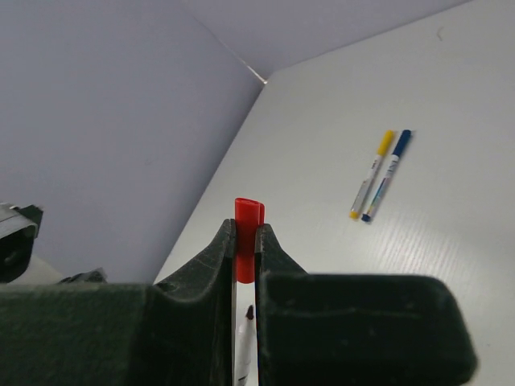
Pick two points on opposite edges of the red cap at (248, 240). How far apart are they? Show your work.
Real size ~ 3.9 cm
Edges: (246, 283), (250, 200)
Size in the image = sqrt((250 - 246)**2 + (283 - 200)**2) = 83 px
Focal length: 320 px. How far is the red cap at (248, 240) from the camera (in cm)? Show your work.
Depth = focal length * real size / size in the image = 320 * 3.9 / 83 = 15.0 cm
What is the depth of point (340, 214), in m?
0.450
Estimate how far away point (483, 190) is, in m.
0.329
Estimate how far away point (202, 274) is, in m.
0.084
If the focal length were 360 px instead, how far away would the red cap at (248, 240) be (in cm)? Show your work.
Depth = focal length * real size / size in the image = 360 * 3.9 / 83 = 16.9 cm
